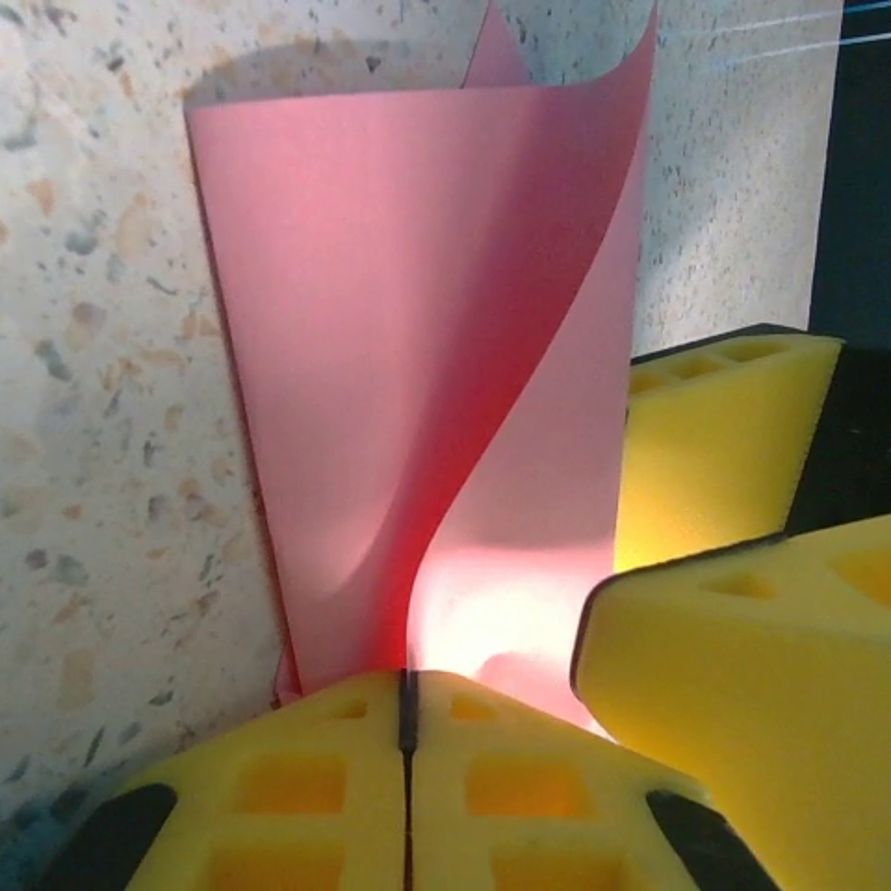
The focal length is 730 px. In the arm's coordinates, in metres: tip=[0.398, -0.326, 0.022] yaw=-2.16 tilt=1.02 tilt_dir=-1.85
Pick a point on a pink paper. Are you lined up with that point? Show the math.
Pink paper: pixel (426, 251)
Spot straight below the gripper: (408, 710)
Gap right in the picture ≈ 0.007 m
Gap up in the picture ≈ 0.058 m
Picture right, in the arm's axes = (cos(yaw), sin(yaw)) = (cos(-2.16), sin(-2.16)) = (-0.556, -0.831)
Picture up, in the arm's axes = (-sin(yaw), cos(yaw)) = (0.831, -0.556)
Move = gap right × picture right + gap up × picture up = 0.007 × (-0.556, -0.831) + 0.058 × (0.831, -0.556) = (0.044, -0.038) m
New position = tip + move = (0.398, -0.326) + (0.044, -0.038) = (0.442, -0.364) m
Length of the move = √(0.044² + (-0.038)²) = 0.058 m
Lined up (within 0.02 m)? 0.058 ≥ 0.02, so no
